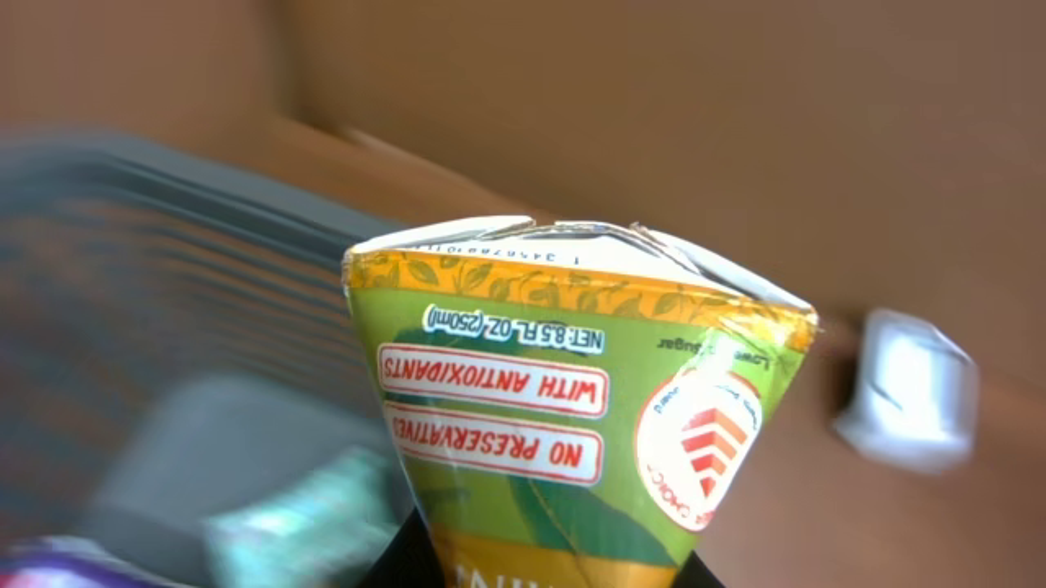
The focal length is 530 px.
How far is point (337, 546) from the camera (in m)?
0.419
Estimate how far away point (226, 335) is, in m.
0.519
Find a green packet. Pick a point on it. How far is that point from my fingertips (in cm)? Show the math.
Where the fingertips would meet: at (520, 484), depth: about 9.5 cm
Green packet: at (585, 351), depth: about 6.4 cm
Forward = object depth - fingertip depth = 6.4 - 9.5 = -3.1 cm
Right of the fingertips: about 0.8 cm
Down from the fingertips: about -2.7 cm
Distance = sqrt(forward^2 + right^2 + down^2) = sqrt((-3.1)^2 + 0.8^2 + (-2.7)^2) = 4.2 cm
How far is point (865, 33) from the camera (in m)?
0.422
